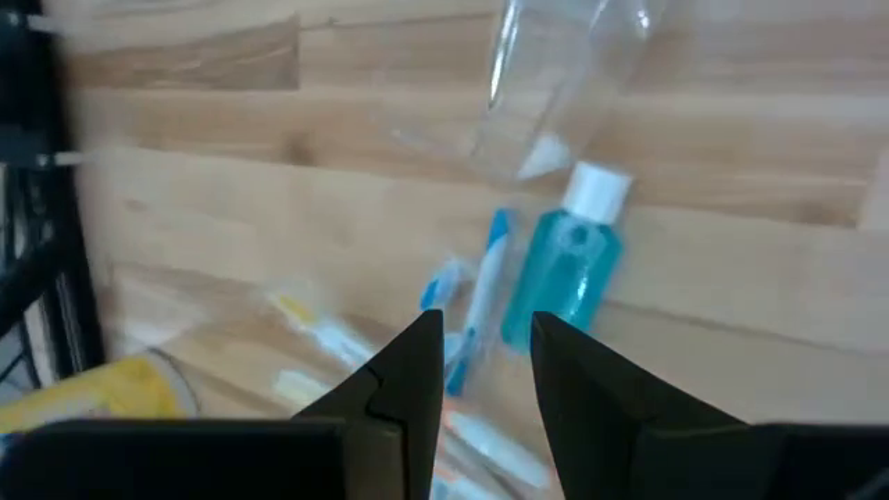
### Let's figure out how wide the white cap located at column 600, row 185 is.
2.3 centimeters

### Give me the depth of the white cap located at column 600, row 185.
18.0 centimeters

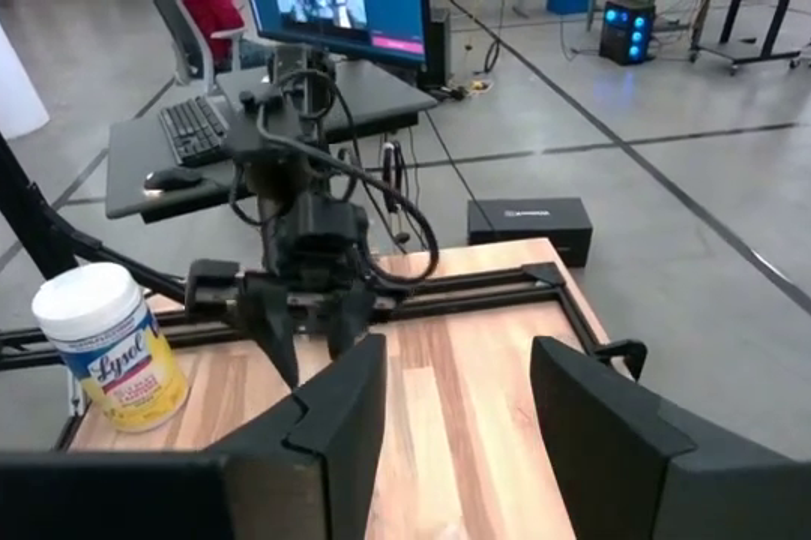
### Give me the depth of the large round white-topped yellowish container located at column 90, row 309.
53.7 centimeters

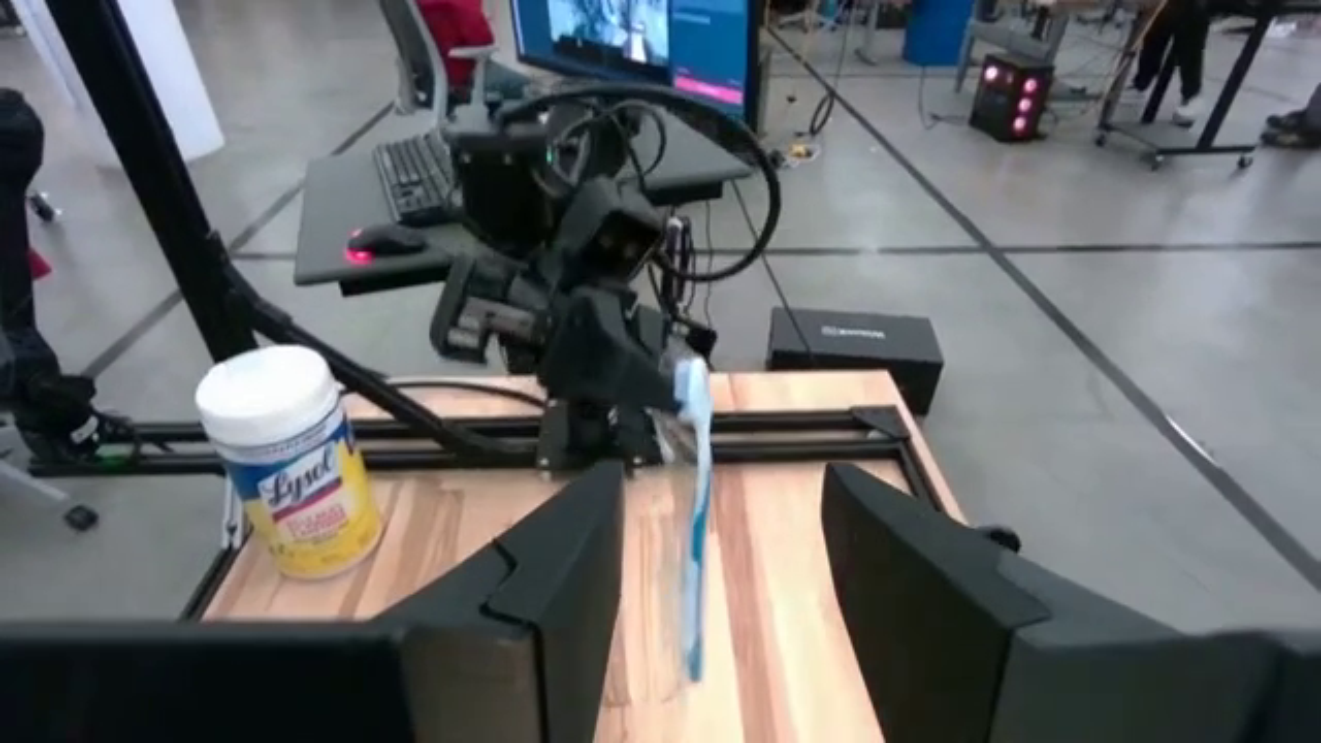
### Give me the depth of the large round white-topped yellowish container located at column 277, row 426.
55.2 centimeters

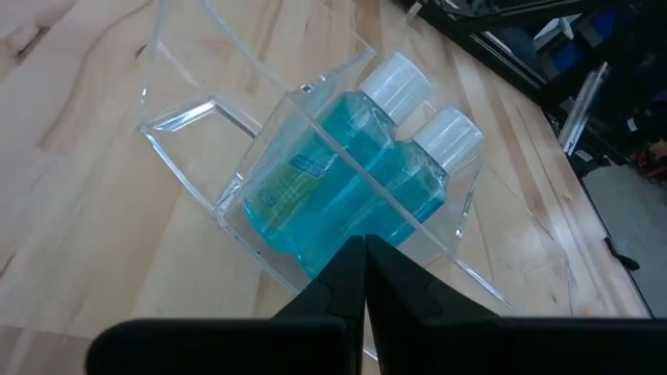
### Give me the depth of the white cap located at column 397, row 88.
12.9 centimeters

